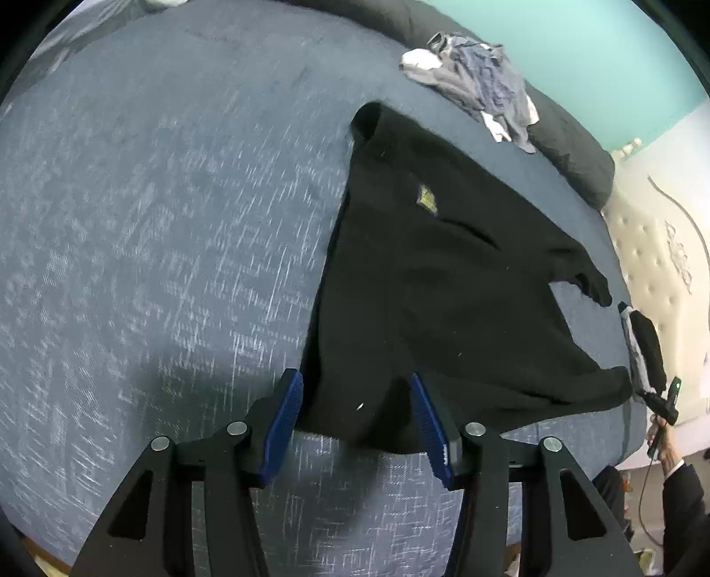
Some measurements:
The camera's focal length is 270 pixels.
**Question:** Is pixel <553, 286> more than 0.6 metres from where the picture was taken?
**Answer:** no

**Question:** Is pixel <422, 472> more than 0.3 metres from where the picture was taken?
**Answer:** no

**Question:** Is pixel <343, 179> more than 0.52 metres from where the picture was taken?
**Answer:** no

